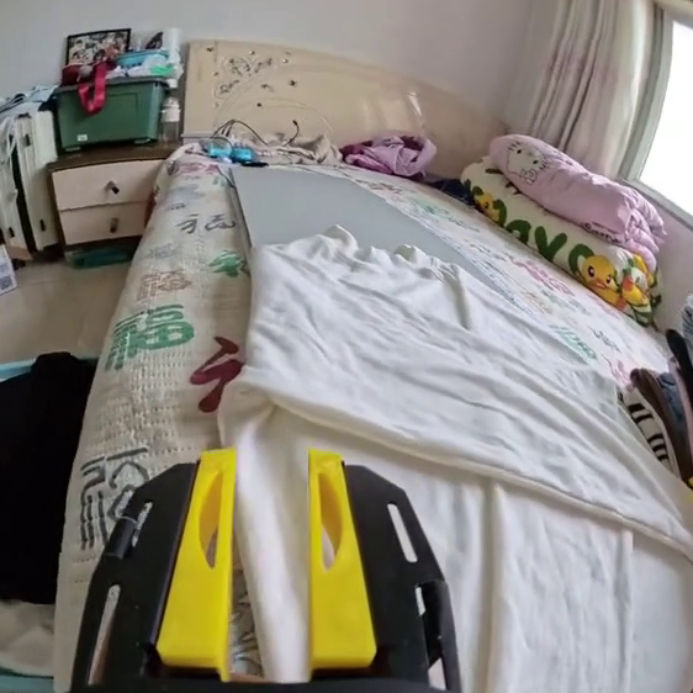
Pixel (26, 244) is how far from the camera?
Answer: 47.3 in.
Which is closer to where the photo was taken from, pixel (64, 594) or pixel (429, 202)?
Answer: Pixel (64, 594).
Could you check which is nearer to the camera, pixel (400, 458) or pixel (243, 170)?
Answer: Pixel (400, 458).
